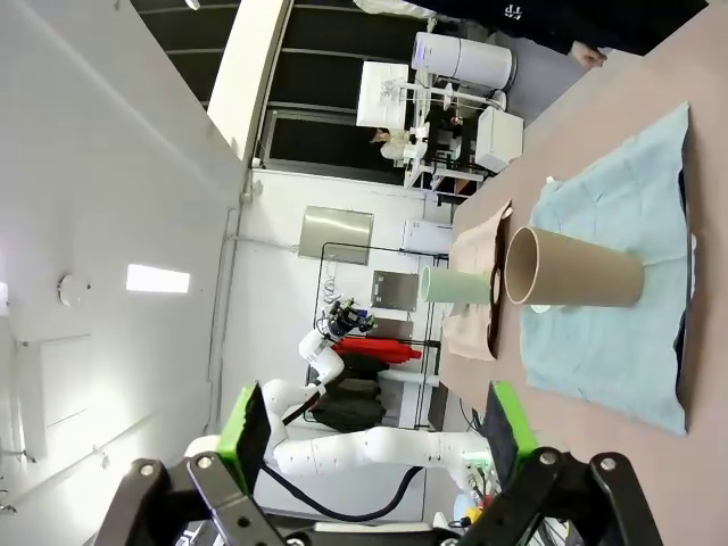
The additional distance from the camera to the point at column 183, row 120, beyond the point at column 607, row 64, is 1.13 m.
From the viewpoint of this photo, the point at column 89, row 163 is 1.78 m away.
From where the picture was taken, the point at column 125, row 25 is about 1.69 m away.
The point at column 255, row 39 lies at roughly 4.38 m from the camera.
As the crow flies, the point at column 183, row 120 to the point at column 125, row 25 is 1.14 m.
Of the two, the point at column 197, row 47 and the point at column 33, row 140, the farther is the point at column 197, row 47.
In the real scene, the point at column 89, row 163 and the point at column 255, row 39 are separated by 3.54 m, point to point.
